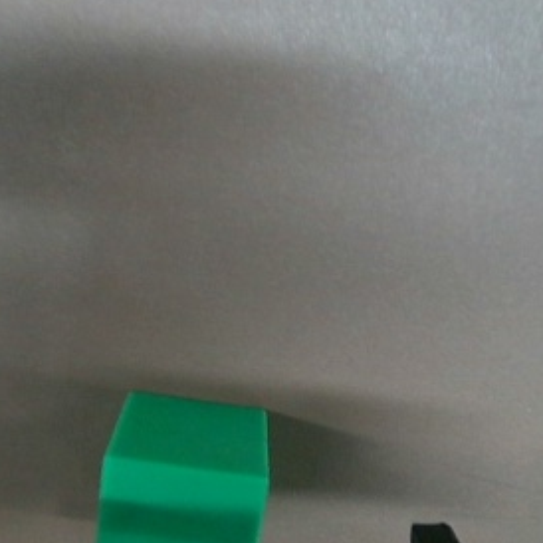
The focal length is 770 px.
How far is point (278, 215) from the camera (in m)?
0.17
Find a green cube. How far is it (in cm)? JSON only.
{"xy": [185, 460], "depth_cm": 16.4}
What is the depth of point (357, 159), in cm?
17.0
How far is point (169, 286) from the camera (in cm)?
18.0
